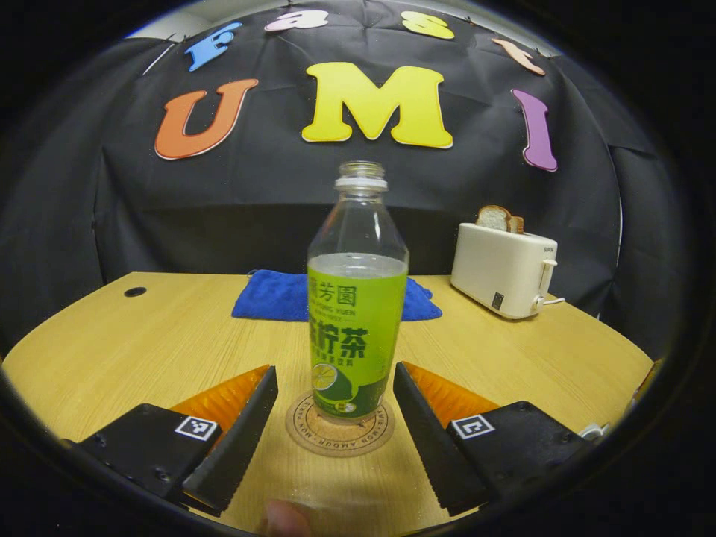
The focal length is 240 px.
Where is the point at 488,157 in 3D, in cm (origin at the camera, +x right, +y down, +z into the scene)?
(33.6, -31.4, 46.8)

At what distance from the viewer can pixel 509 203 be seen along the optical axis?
51.8cm

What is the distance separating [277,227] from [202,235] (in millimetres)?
189

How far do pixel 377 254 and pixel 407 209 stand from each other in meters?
0.411

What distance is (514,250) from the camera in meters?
0.320

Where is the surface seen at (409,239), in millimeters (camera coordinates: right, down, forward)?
(117, -75, 518)

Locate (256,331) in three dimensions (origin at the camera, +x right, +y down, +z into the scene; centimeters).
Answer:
(-13.4, 9.7, 28.6)

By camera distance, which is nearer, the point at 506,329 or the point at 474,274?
the point at 506,329

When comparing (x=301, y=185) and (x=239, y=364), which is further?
(x=301, y=185)

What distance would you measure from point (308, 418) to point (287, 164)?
491mm

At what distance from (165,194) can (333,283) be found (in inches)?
22.72

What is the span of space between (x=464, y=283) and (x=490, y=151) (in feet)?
1.273

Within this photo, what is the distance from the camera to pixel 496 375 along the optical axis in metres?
0.213

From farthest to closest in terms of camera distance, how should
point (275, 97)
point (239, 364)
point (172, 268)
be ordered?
point (172, 268), point (275, 97), point (239, 364)

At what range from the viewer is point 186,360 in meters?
0.197

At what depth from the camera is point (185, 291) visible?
0.372 m

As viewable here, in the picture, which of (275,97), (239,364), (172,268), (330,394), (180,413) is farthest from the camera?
(172,268)

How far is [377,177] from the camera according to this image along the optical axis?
0.126 meters

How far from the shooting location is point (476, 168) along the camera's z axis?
1.562ft

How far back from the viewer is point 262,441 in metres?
0.123

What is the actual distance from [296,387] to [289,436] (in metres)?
0.064

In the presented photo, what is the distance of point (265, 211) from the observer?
455 mm

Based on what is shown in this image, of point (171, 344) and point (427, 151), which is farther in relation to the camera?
point (427, 151)
